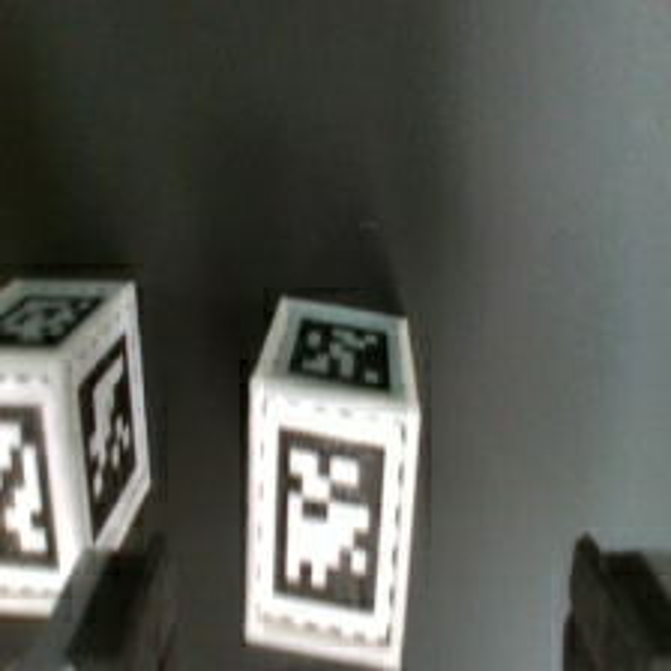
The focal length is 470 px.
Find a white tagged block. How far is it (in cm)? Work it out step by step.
Pixel: (334, 411)
Edge pixels: (251, 476), (412, 489)
Apparent span = sqrt((412 - 251)^2 + (489 - 476)^2) = 162 px
Actual span: about 3.0 cm
Distance from the camera = focal length * actual span / apparent span = 470 * 3.0 / 162 = 8.7 cm
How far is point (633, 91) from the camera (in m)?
0.102
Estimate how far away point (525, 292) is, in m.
0.110
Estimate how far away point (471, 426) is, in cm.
11.7
